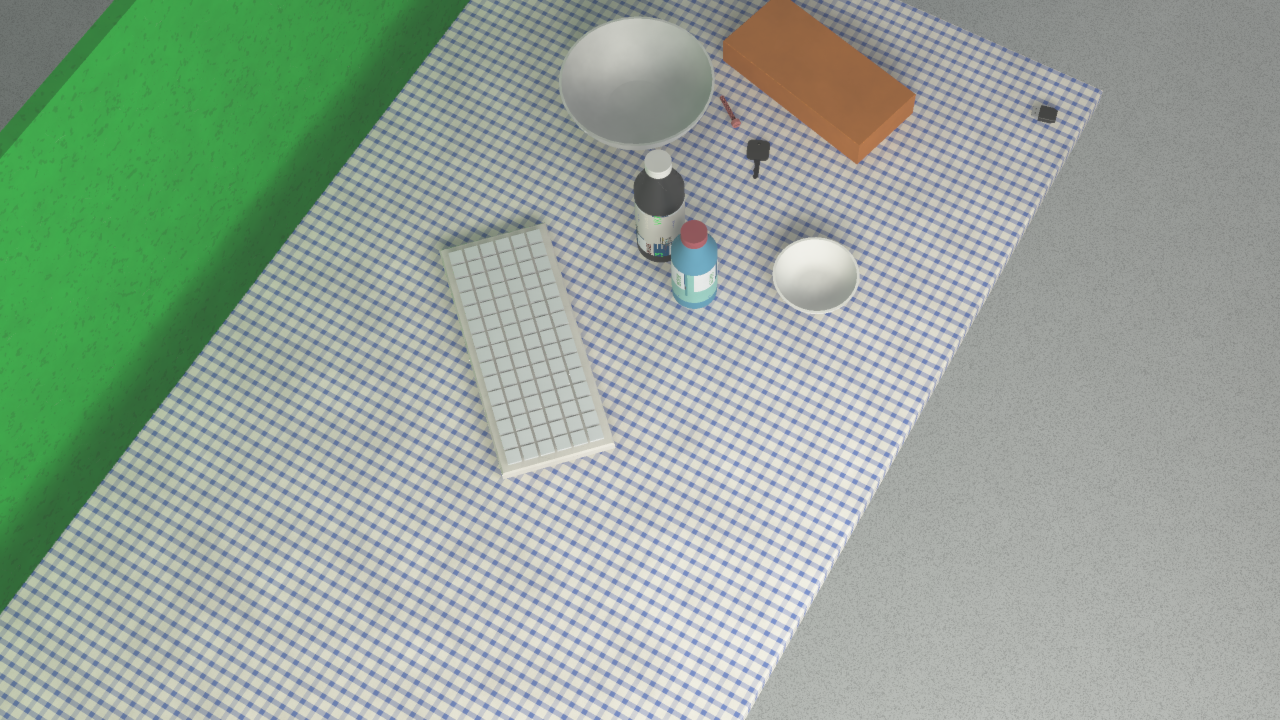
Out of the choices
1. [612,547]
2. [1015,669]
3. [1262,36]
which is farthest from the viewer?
[1262,36]

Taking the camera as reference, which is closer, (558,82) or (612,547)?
(612,547)

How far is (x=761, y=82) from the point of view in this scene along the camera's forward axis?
2302mm

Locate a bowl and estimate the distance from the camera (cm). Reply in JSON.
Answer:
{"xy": [636, 82], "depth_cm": 232.3}

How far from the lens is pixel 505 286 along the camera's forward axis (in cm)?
218.6

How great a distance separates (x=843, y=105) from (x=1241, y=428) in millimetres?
941

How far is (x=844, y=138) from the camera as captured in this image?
7.356 ft

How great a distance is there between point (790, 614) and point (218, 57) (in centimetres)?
88.1

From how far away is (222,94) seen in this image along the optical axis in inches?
84.08

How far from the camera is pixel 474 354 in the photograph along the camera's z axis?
215.1cm

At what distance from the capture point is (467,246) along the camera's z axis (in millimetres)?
2215

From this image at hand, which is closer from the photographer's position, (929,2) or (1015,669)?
(1015,669)

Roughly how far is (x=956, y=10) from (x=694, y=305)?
1.20m

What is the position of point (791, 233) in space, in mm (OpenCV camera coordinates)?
(180, -150, 2226)

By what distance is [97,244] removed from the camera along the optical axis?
2047mm

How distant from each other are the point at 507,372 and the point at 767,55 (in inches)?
20.30

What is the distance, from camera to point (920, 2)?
10.364 feet

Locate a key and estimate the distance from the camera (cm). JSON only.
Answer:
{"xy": [757, 153], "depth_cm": 227.3}

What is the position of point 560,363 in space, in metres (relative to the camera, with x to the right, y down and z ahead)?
(-0.091, 0.004, 2.139)
